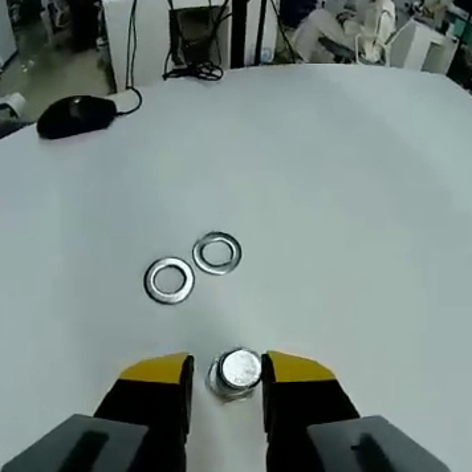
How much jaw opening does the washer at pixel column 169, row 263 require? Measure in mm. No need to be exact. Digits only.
34
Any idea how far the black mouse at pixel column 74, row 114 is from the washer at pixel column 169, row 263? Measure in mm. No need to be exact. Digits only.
226
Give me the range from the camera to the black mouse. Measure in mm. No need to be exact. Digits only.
283
